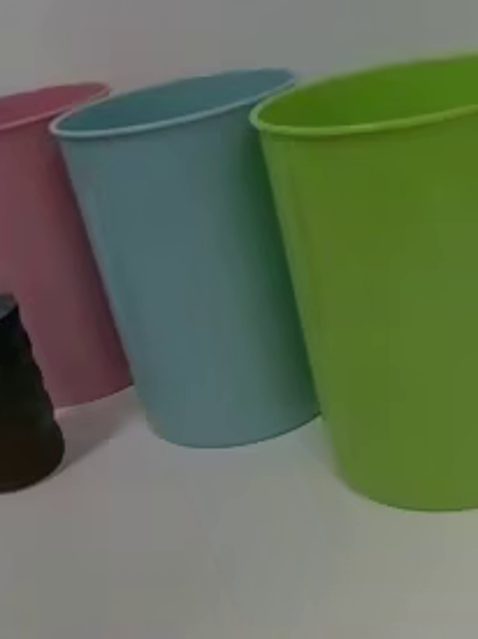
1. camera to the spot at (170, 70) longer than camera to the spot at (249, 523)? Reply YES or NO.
YES
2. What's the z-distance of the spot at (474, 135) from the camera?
From the viewpoint of this photo, the spot at (474, 135) is 39.2 cm away.
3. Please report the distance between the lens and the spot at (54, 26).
The camera is separated from the spot at (54, 26) by 76.3 cm.
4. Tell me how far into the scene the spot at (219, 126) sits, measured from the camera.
Looking through the camera, the spot at (219, 126) is about 49.2 cm away.
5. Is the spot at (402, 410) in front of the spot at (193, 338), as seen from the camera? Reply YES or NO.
YES
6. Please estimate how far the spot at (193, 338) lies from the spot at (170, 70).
The estimated distance from the spot at (170, 70) to the spot at (193, 338) is 24.7 cm.
